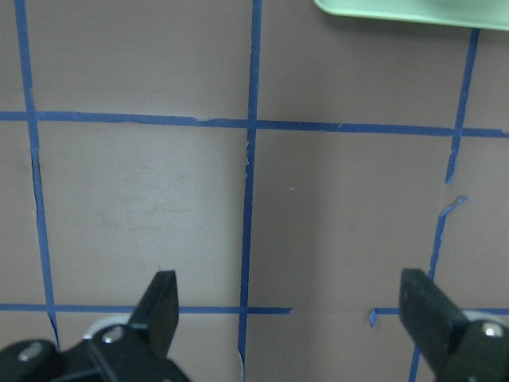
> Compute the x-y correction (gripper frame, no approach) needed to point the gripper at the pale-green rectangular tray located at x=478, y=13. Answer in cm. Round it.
right 22 centimetres and up 17 centimetres
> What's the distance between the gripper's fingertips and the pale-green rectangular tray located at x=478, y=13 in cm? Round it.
40 centimetres
